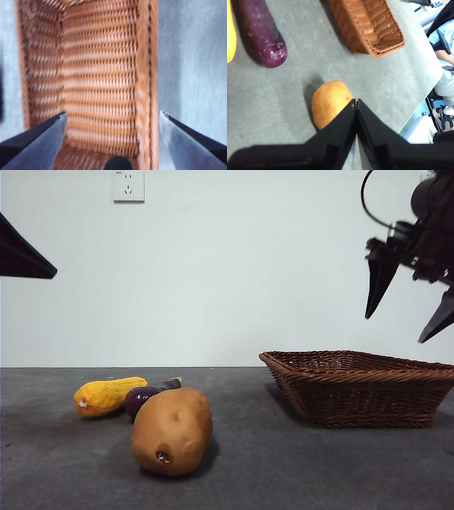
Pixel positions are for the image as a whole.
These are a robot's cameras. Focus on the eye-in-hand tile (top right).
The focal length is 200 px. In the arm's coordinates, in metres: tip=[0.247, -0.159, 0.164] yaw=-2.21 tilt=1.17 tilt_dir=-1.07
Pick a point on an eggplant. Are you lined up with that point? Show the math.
Eggplant: at (257, 21)
Spot straight below the gripper: (261, 148)
Gap right in the image ≈ -0.057 m
Gap up in the image ≈ 0.126 m
Image right, in the arm's axes = (cos(yaw), sin(yaw)) = (cos(-2.21), sin(-2.21)) = (-0.597, -0.803)
Image up, in the arm's axes = (-sin(yaw), cos(yaw)) = (0.803, -0.597)
Move = gap right * image right + gap up * image up = -0.057 * (-0.597, -0.803) + 0.126 * (0.803, -0.597) = (0.135, -0.029) m
Target = tip + move = (0.247, -0.159) + (0.135, -0.029) = (0.382, -0.188) m
Length of the move = sqrt(0.135^2 + (-0.029)^2) = 0.138 m
Lined up (within 0.02 m)? 0.138 >= 0.02, so no
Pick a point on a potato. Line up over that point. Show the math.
Potato: at (328, 100)
Spot straight below the gripper: (261, 148)
Gap right in the image ≈ 0.053 m
Gap up in the image ≈ 0.059 m
Image right, in the arm's axes = (cos(yaw), sin(yaw)) = (cos(-2.21), sin(-2.21)) = (-0.597, -0.803)
Image up, in the arm's axes = (-sin(yaw), cos(yaw)) = (0.803, -0.597)
Move = gap right * image right + gap up * image up = 0.053 * (-0.597, -0.803) + 0.059 * (0.803, -0.597) = (0.016, -0.078) m
Target = tip + move = (0.247, -0.159) + (0.016, -0.078) = (0.263, -0.237) m
Length of the move = sqrt(0.016^2 + (-0.078)^2) = 0.080 m
Already lined up (within 0.02 m)? 0.080 >= 0.02, so no
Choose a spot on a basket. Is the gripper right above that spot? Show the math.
Basket: at (361, 13)
Spot straight below the gripper: (261, 148)
Gap right in the image ≈ 0.145 m
Gap up in the image ≈ 0.332 m
Image right, in the arm's axes = (cos(yaw), sin(yaw)) = (cos(-2.21), sin(-2.21)) = (-0.597, -0.803)
Image up, in the arm's axes = (-sin(yaw), cos(yaw)) = (0.803, -0.597)
Move = gap right * image right + gap up * image up = 0.145 * (-0.597, -0.803) + 0.332 * (0.803, -0.597) = (0.180, -0.315) m
Target = tip + move = (0.247, -0.159) + (0.180, -0.315) = (0.427, -0.474) m
Length of the move = sqrt(0.180^2 + (-0.315)^2) = 0.363 m
Lined up (within 0.02 m)? 0.363 >= 0.02, so no
